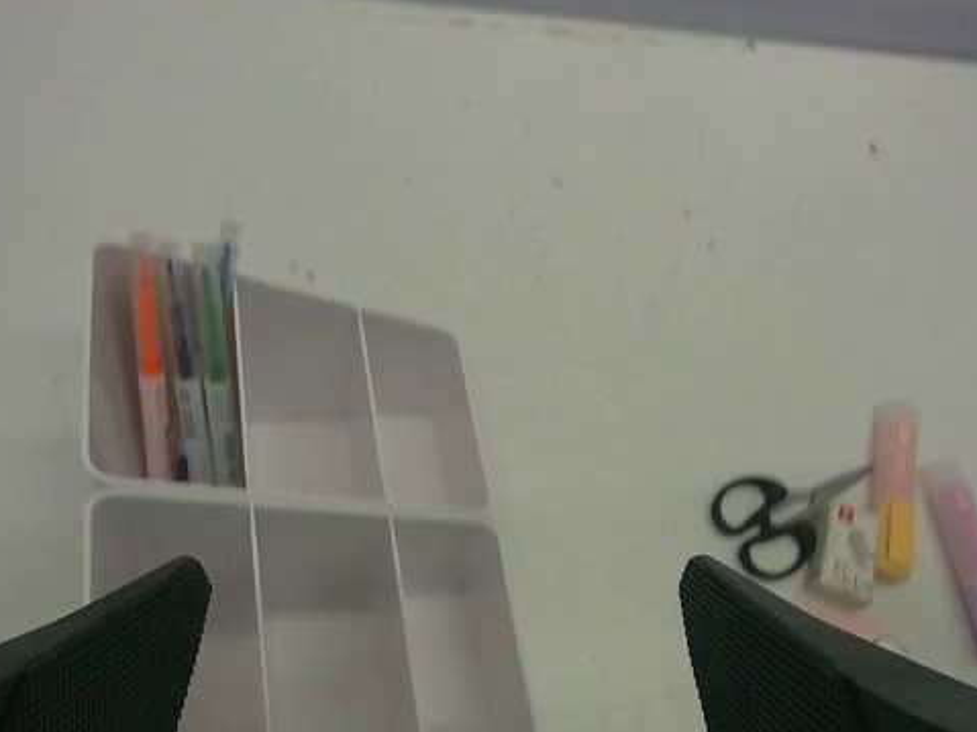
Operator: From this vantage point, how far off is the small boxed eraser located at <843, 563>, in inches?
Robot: 16.6 inches
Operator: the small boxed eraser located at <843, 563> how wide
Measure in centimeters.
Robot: 3.1 centimeters
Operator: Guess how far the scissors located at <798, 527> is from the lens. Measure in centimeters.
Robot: 43.8 centimeters
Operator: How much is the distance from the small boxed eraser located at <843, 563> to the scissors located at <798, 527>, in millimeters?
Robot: 31 millimeters
